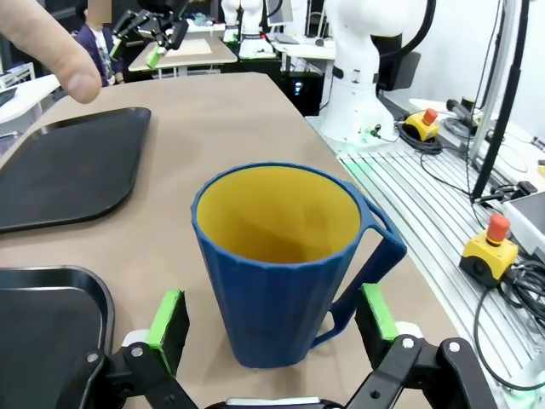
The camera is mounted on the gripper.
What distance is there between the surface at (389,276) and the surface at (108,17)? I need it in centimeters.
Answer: approximately 253.7 centimeters
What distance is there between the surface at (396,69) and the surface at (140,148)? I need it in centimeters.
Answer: approximately 221.3 centimeters
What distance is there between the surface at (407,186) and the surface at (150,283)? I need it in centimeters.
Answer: approximately 58.2 centimeters
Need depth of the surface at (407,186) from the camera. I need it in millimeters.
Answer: approximately 643 millimeters
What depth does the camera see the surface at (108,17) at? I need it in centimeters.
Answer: approximately 177.8 centimeters
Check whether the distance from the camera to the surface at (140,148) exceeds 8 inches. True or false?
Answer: true
